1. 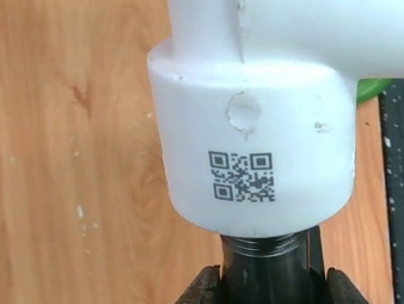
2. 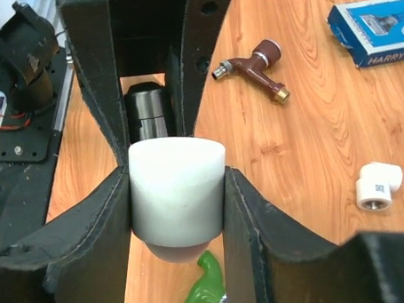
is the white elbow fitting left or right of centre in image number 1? right
